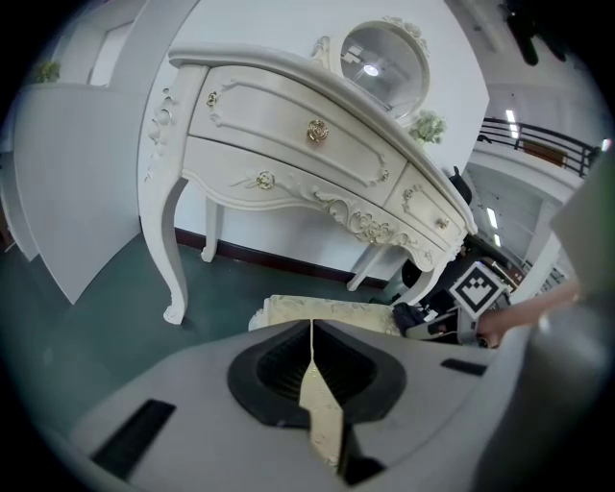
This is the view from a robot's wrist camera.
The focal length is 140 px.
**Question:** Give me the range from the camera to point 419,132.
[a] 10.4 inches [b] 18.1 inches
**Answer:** b

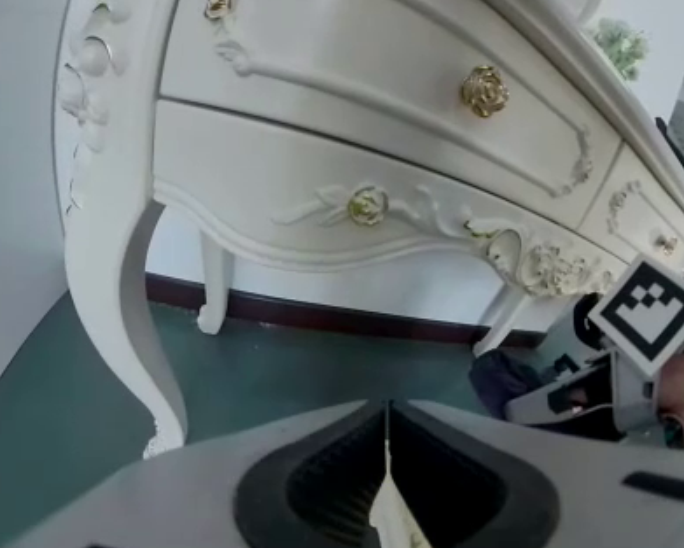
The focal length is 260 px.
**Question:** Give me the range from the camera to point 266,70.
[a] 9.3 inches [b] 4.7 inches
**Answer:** b

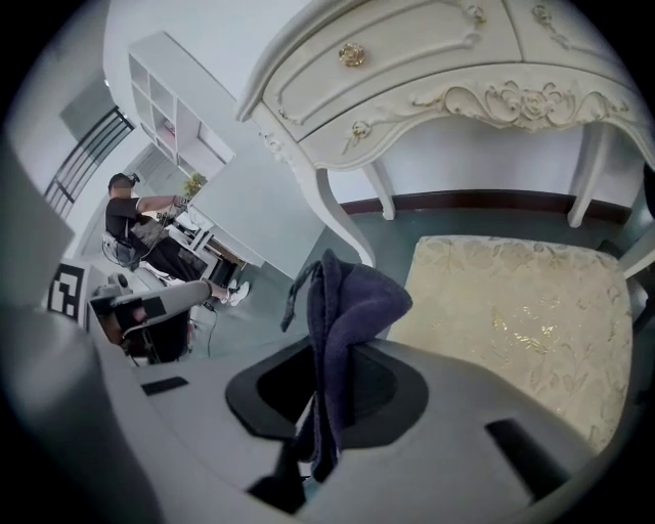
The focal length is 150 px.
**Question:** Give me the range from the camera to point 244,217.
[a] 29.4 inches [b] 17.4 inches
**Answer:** a

